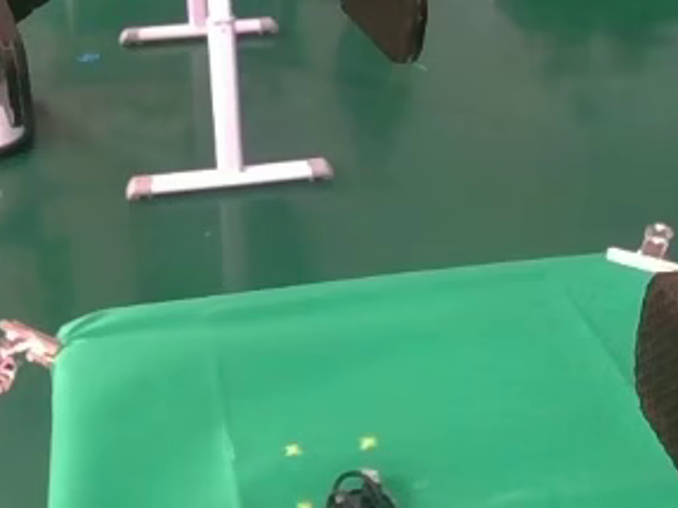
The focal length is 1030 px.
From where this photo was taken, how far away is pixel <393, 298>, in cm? 98.0 centimeters
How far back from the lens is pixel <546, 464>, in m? 0.812 meters
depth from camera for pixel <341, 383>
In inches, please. 34.7 inches
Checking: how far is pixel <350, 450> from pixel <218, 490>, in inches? 4.3 inches
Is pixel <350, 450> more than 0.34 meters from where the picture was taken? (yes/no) Yes
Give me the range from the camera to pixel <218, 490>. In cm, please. 78.0 centimeters
